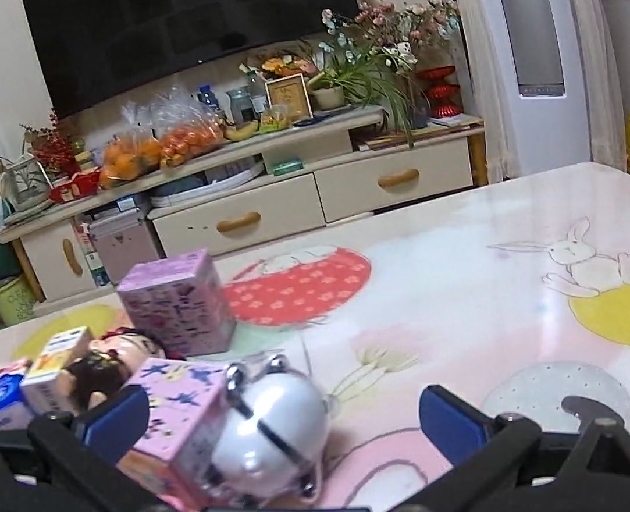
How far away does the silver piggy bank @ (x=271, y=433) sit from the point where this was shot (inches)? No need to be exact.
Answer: About 7 in from the camera.
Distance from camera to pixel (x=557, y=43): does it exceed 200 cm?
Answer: no
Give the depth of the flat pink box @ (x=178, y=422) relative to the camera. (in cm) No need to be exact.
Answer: Roughly 19 cm from the viewpoint.
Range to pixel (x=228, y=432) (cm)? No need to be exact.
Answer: Roughly 18 cm from the viewpoint.
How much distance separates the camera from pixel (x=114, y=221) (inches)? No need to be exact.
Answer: Roughly 49 in from the viewpoint.
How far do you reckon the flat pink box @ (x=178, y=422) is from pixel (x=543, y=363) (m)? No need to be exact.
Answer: Roughly 0.21 m in a straight line.
